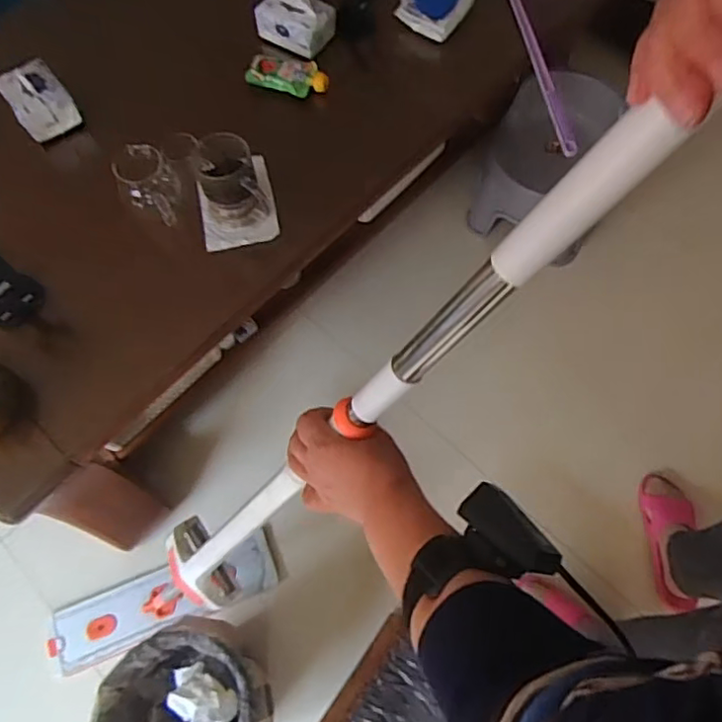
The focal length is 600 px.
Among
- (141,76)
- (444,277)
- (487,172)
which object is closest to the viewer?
(141,76)

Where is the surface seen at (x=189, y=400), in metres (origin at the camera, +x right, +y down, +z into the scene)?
(-0.386, 0.088, 1.362)

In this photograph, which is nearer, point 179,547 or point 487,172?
point 179,547

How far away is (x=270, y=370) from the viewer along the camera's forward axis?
1.48m

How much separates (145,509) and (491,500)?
0.97 meters

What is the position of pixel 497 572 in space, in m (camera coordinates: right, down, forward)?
(0.089, 0.138, 0.390)

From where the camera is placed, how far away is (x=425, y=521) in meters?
0.45

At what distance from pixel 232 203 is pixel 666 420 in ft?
3.28

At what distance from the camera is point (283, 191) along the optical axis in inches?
51.83

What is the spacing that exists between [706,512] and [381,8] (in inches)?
47.63

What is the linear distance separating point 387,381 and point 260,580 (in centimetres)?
92.0

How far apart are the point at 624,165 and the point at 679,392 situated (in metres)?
1.14

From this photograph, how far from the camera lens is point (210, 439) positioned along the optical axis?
4.633ft

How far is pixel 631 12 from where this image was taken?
164.0cm

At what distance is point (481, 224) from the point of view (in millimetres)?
1465

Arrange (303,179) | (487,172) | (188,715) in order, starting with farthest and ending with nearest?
(487,172), (303,179), (188,715)

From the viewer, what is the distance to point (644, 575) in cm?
122.0

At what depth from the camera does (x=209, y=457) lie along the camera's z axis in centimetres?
141.7

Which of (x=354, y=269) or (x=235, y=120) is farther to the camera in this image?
(x=354, y=269)

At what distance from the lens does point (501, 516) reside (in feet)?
1.33

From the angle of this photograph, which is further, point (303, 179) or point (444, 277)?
point (444, 277)

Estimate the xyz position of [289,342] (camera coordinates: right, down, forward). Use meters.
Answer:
(-0.175, -0.047, 1.484)

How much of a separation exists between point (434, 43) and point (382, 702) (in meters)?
1.16
